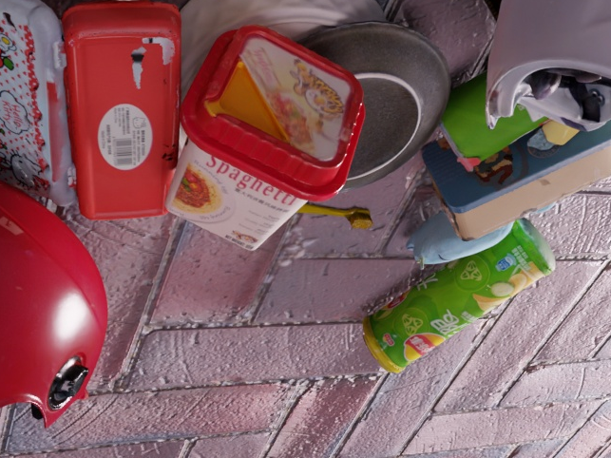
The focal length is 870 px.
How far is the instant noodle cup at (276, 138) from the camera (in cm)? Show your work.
Endpoints: (310, 50), (218, 236)
Actual size ≈ 14.5 cm
Apparent size = √((310 - 218)² + (236 - 50)²) = 208 px
Distance from the camera = focal length × actual size / apparent size = 870 × 14.5 / 208 = 60.6 cm
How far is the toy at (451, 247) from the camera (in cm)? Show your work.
Endpoints: (413, 255), (524, 219)
Actual size ≈ 11.6 cm
Apparent size = √((524 - 413)² + (255 - 219)²) = 117 px
Distance from the camera = focal length × actual size / apparent size = 870 × 11.6 / 117 = 86.3 cm
